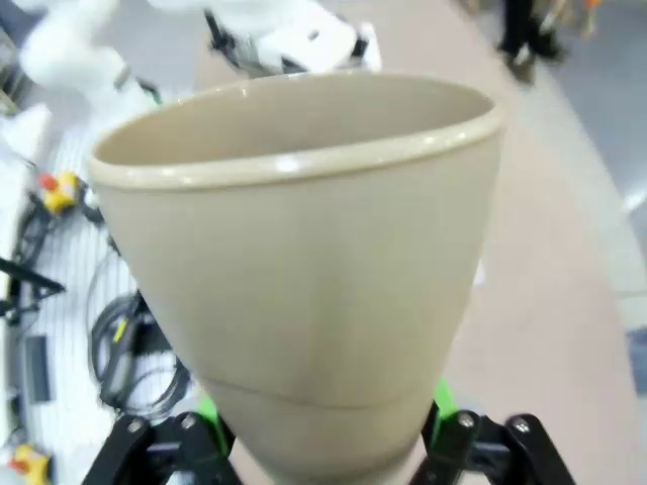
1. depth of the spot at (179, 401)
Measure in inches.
21.8 inches.
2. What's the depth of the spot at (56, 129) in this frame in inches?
32.3 inches.
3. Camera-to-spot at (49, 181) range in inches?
24.8 inches.
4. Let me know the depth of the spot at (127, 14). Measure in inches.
76.8 inches.
